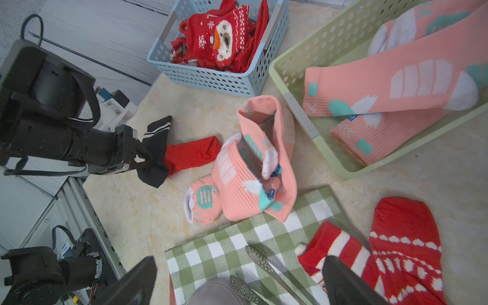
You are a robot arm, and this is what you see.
I wonder which is closer to the gripper fingertips, the green basket at (338, 45) or the blue basket at (244, 84).
1: the blue basket 2: the green basket
1: the blue basket
How far above or below the gripper's pointing line does the salmon-pink sock at (426, 74) sit in the in-hand camera?
1: 84 mm down 2: 84 mm up
2: 84 mm up
sideways offset the salmon-pink sock at (426, 74) vs gripper
1: 233 mm left 2: 233 mm right
2: 233 mm right
